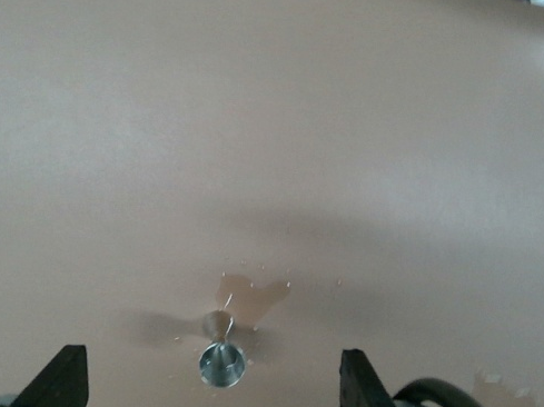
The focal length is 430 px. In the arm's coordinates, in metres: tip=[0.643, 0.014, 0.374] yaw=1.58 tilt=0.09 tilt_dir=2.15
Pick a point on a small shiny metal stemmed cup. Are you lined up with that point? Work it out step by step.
Small shiny metal stemmed cup: pixel (224, 365)
Spot straight below the gripper: (210, 245)
Offset right in the picture ≈ 0.011 m
Offset up in the picture ≈ -0.117 m
Picture right, in the arm's axes = (cos(yaw), sin(yaw)) = (cos(1.58), sin(1.58)) = (-0.009, 1.000)
Picture up, in the arm's axes = (-sin(yaw), cos(yaw)) = (-1.000, -0.009)
Move = offset right · picture right + offset up · picture up = 0.011 · (-0.009, 1.000) + (-0.117) · (-1.000, -0.009) = (0.117, 0.012) m
New position = tip + move = (0.643, 0.014) + (0.117, 0.012) = (0.760, 0.026) m
Length of the move = √(0.117² + 0.012²) = 0.118 m
Lined up (within 0.02 m)? 0.118 ≥ 0.02, so no
